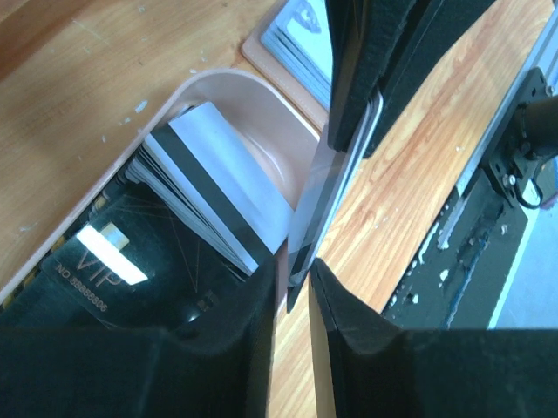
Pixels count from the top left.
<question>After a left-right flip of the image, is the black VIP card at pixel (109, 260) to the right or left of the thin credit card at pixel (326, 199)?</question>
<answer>Right</answer>
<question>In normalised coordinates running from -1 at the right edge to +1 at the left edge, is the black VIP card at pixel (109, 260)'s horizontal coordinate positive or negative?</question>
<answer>Positive</answer>
